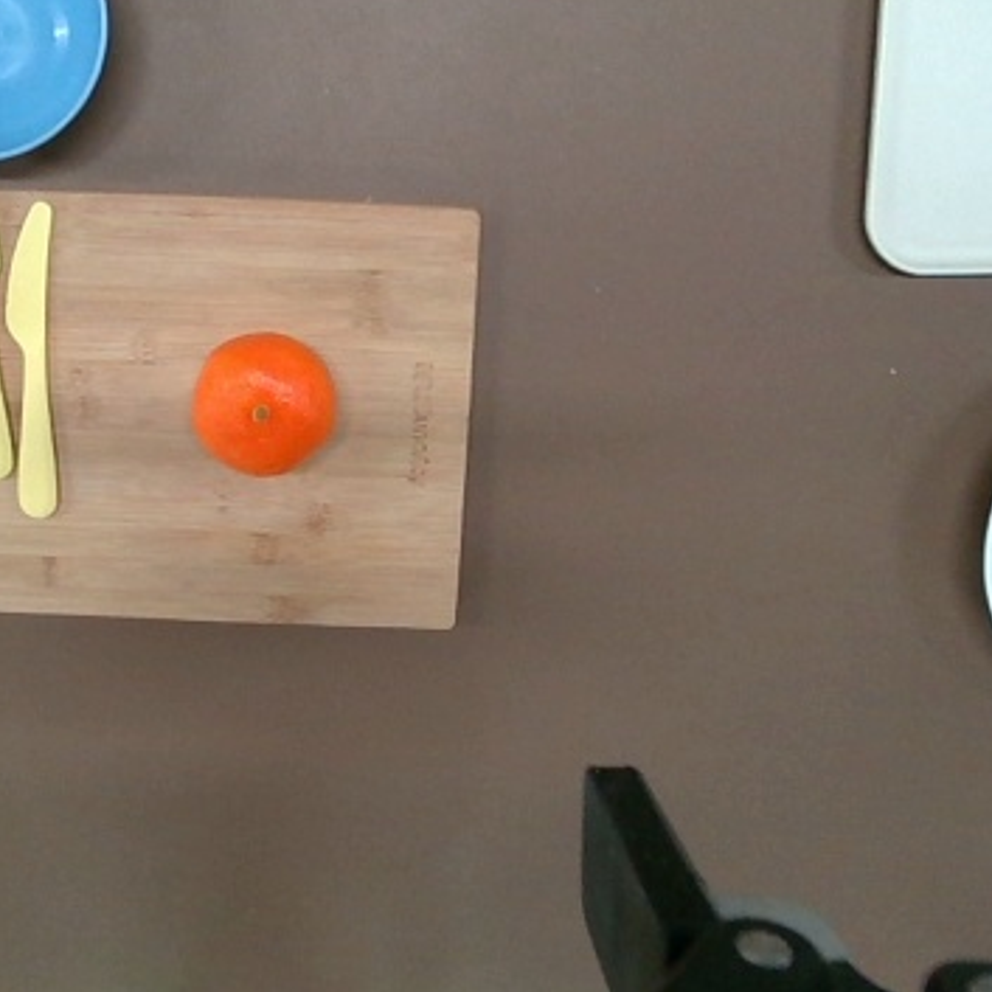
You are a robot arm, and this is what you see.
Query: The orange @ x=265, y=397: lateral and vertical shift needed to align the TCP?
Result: Adjust 25 millimetres to the left and 20 millimetres up.
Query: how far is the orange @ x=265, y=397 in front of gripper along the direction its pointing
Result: About 381 millimetres along the axis.
